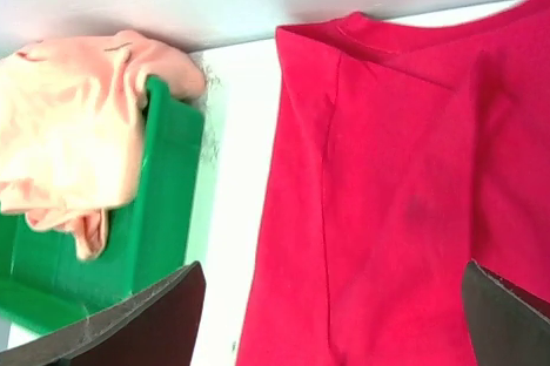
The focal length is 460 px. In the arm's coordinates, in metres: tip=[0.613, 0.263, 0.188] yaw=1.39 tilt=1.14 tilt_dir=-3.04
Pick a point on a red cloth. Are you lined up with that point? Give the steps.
Red cloth: at (534, 140)
Where the gripper would land if lowered straight down: (469, 289)
Error right in the picture ≈ 0.046 m
Error up in the picture ≈ 0.086 m
Picture right, in the arm's axes = (cos(yaw), sin(yaw)) = (cos(1.39), sin(1.39)) = (0.180, 0.984)
Picture up, in the arm's axes = (-sin(yaw), cos(yaw)) = (-0.984, 0.180)
Move = error right × picture right + error up × picture up = 0.046 × (0.180, 0.984) + 0.086 × (-0.984, 0.180) = (-0.076, 0.061) m
New position = tip + move = (0.613, 0.263) + (-0.076, 0.061) = (0.537, 0.324) m
Length of the move = √((-0.076)² + 0.061²) = 0.097 m
Lined up (within 0.02 m)? 0.097 ≥ 0.02, so no
